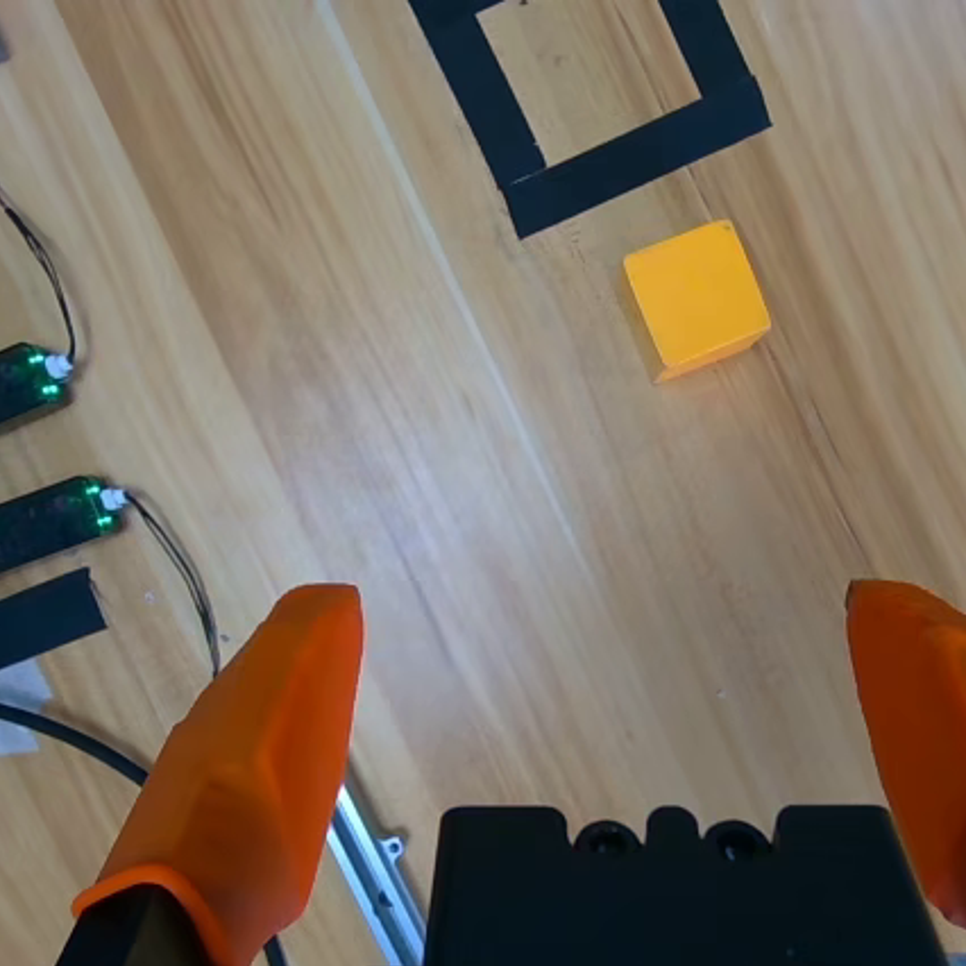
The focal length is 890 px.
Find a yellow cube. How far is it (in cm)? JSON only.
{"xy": [695, 284], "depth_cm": 28.9}
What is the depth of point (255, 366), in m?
0.330
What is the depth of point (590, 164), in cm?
32.6
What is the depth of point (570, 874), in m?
0.076
